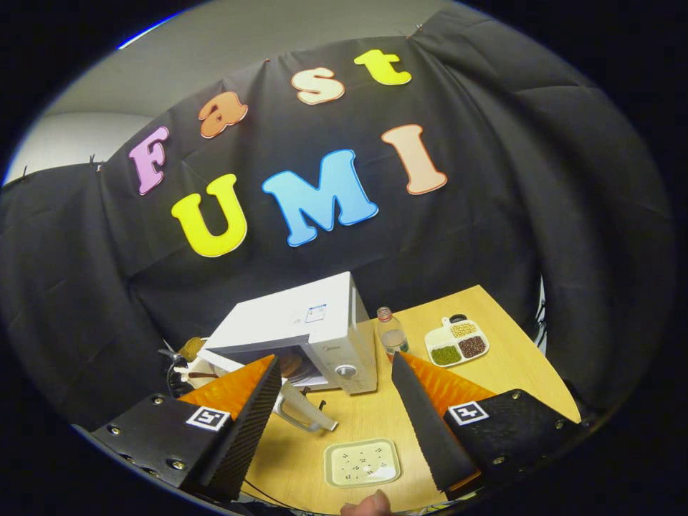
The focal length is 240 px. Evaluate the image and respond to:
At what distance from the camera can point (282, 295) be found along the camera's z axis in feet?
2.05

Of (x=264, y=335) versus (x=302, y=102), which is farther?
(x=302, y=102)

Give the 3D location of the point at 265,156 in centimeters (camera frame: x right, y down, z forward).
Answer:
(-24.9, -37.4, 64.2)

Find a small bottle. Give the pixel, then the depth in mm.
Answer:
(390,333), 477 mm

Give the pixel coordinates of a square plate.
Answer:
(362, 462)

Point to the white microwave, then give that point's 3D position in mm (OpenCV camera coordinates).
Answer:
(309, 326), at (-67, 156, 437)

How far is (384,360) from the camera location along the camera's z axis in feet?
1.86

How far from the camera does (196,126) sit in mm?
581

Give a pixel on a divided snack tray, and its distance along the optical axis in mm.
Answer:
(456, 342), 515 mm

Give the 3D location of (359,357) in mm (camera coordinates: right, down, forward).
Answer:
(33, 227, 419)

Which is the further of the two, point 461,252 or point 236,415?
point 461,252

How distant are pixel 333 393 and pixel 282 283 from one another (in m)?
0.45

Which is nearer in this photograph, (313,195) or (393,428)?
(393,428)

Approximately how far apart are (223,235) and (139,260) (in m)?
0.51

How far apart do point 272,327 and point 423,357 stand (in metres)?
0.40

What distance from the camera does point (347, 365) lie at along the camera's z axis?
42.5 cm

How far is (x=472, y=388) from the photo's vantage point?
0.08 m

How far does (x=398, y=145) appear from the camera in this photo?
0.64 m

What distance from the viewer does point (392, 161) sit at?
0.66 meters

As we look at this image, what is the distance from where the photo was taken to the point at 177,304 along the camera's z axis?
0.79m

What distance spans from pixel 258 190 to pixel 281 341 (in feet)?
1.74
